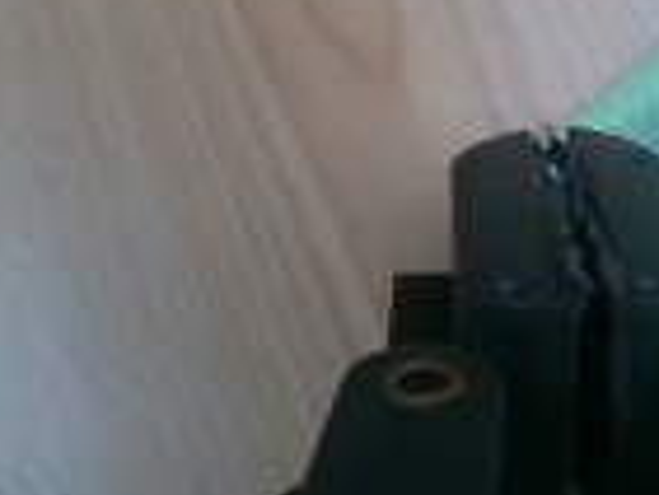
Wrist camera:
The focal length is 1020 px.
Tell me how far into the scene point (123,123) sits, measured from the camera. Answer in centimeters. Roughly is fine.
about 13cm
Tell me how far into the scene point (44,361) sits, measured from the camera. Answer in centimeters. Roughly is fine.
about 12cm
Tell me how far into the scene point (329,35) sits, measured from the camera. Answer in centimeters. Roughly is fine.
about 13cm
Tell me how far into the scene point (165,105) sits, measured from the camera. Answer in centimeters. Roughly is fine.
about 13cm
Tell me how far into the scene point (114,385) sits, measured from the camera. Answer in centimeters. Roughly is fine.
about 12cm
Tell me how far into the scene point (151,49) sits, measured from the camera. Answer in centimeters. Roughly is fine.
about 13cm
